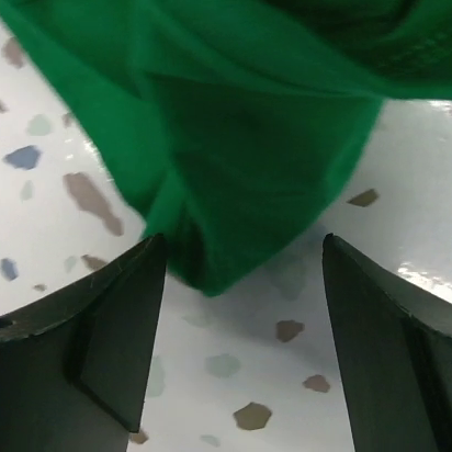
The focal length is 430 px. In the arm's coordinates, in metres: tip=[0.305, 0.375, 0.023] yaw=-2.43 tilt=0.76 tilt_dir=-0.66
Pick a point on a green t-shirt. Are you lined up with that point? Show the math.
Green t-shirt: pixel (249, 90)
Going straight down, the gripper lands at: (242, 247)
Offset right in the image ~ 0.003 m
Offset up in the image ~ 0.053 m
Image right, in the arm's axes = (cos(yaw), sin(yaw)) = (cos(-2.43), sin(-2.43)) = (-0.757, -0.653)
Image up, in the arm's axes = (-sin(yaw), cos(yaw)) = (0.653, -0.757)
Move = offset right * image right + offset up * image up = 0.003 * (-0.757, -0.653) + 0.053 * (0.653, -0.757) = (0.032, -0.042) m
Goal = tip + move = (0.305, 0.375) + (0.032, -0.042) = (0.337, 0.333) m
Length of the move = sqrt(0.032**2 + (-0.042)**2) = 0.053 m
Lined up (within 0.02 m)? 0.053 >= 0.02, so no
